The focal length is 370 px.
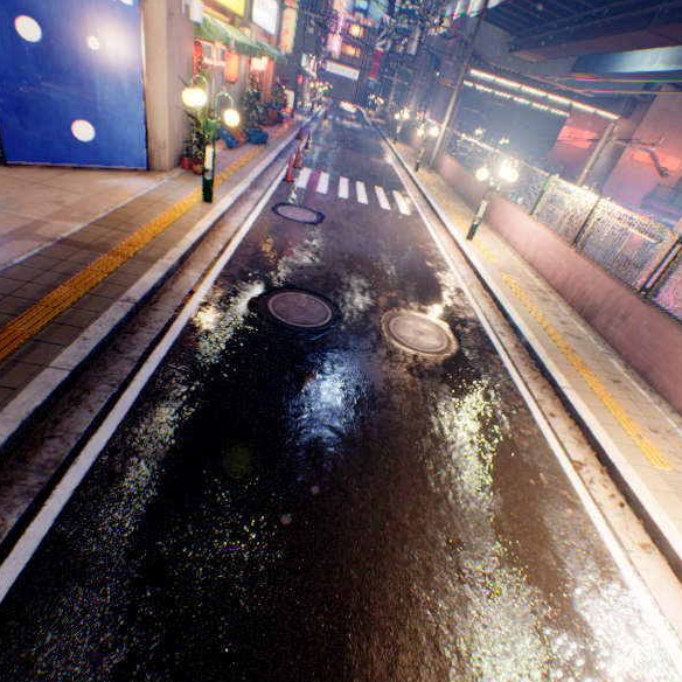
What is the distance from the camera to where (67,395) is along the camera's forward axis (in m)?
3.80

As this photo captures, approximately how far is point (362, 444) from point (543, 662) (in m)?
2.27

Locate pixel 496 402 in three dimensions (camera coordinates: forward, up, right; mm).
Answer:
(5352, -881, 2263)

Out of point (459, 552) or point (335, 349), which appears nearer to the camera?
point (459, 552)

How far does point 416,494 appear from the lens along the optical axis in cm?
380

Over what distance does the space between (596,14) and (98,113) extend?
23.9 meters

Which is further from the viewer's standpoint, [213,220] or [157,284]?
[213,220]

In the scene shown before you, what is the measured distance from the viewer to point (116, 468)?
3.33 metres

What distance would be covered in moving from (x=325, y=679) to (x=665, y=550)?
12.0 ft

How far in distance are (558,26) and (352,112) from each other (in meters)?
35.3

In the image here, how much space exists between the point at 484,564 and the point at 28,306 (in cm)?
558

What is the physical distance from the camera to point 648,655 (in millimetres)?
3041

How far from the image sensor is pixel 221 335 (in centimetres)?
516

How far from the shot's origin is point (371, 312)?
6.66m

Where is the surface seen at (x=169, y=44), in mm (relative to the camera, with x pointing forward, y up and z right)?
(8376, 6638, -3815)

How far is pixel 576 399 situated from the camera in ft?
18.0

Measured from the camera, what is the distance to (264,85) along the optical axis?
20.4m

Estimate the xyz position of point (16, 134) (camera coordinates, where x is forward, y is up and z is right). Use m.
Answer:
(7.33, 3.98, -6.23)

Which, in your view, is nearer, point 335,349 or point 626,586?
point 626,586

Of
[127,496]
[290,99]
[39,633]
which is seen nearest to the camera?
[39,633]

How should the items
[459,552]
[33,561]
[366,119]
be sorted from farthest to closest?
[366,119], [459,552], [33,561]

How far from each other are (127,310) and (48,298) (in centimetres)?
87

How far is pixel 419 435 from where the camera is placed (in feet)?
14.7
